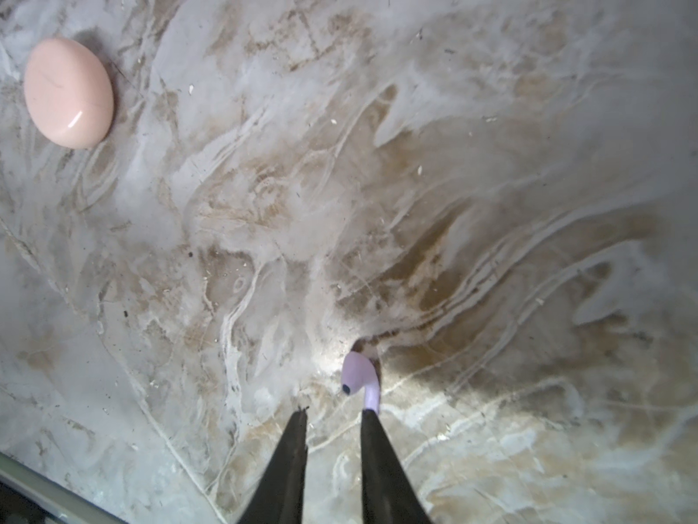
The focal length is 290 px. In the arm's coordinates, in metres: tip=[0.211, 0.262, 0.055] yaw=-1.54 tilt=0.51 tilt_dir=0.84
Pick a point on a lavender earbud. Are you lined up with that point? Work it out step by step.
Lavender earbud: at (358, 375)
Going straight down, the gripper lands at: (355, 383)
Gap right in the picture ≈ 0.000 m
Gap up in the picture ≈ 0.001 m
Picture right, in the arm's axes = (cos(yaw), sin(yaw)) = (cos(-1.54), sin(-1.54)) = (0.031, -1.000)
Picture up, in the arm's axes = (-sin(yaw), cos(yaw)) = (1.000, 0.031)
Move = gap right × picture right + gap up × picture up = 0.000 × (0.031, -1.000) + 0.001 × (1.000, 0.031) = (0.001, 0.000) m
Target = tip + move = (0.211, 0.262) + (0.001, 0.000) = (0.212, 0.262) m
Distance to move = √(0.001² + 0.000²) = 0.001 m
Lined up (within 0.02 m)? 0.001 < 0.02, so yes
